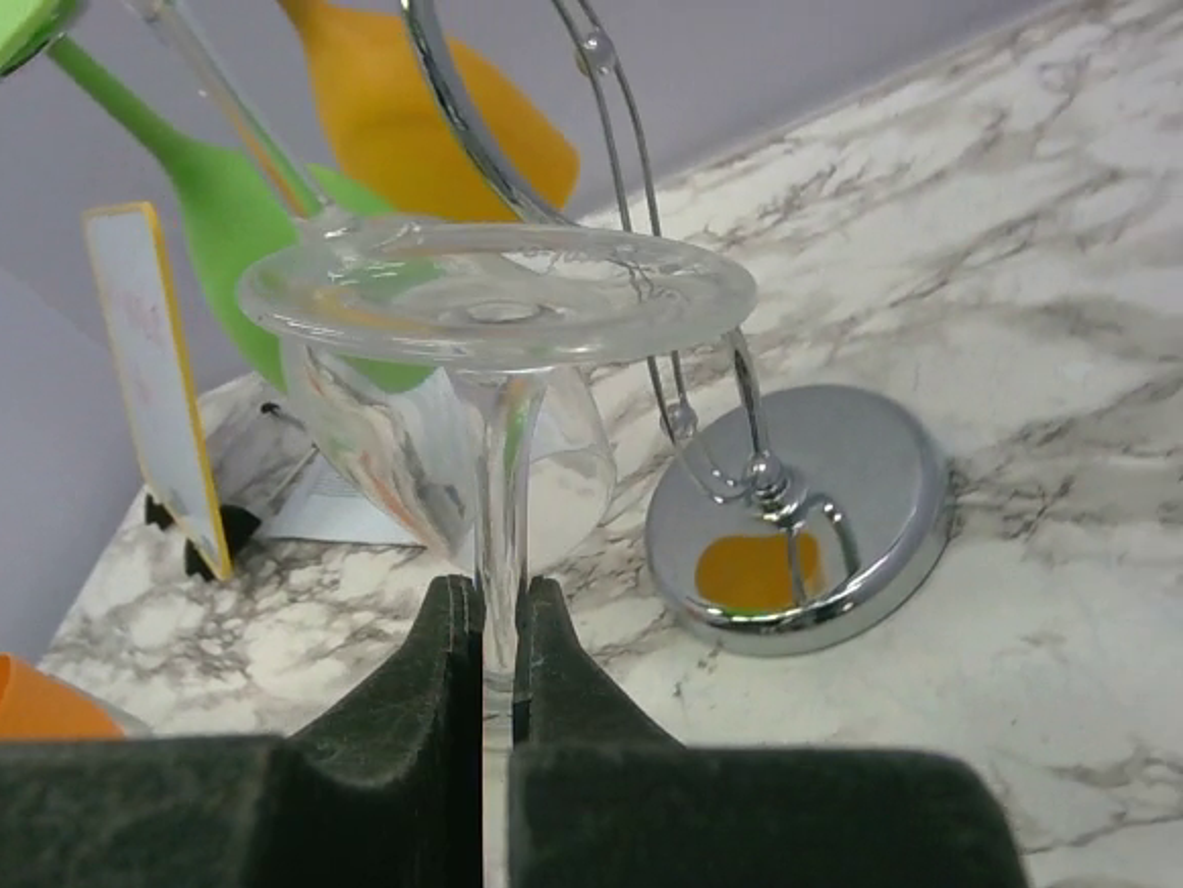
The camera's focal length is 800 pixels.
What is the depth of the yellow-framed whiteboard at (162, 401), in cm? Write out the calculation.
True size ~ 28.0 cm
Opposite edges: (117, 206), (197, 551)
Size in pixels = sqrt((197 - 117)**2 + (551 - 206)**2) = 354 px
Depth = focal length * true size / size in pixels = 800 * 28.0 / 354 = 63.3 cm
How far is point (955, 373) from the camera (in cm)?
39.0
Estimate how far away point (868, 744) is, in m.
0.309
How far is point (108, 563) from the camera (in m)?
0.845
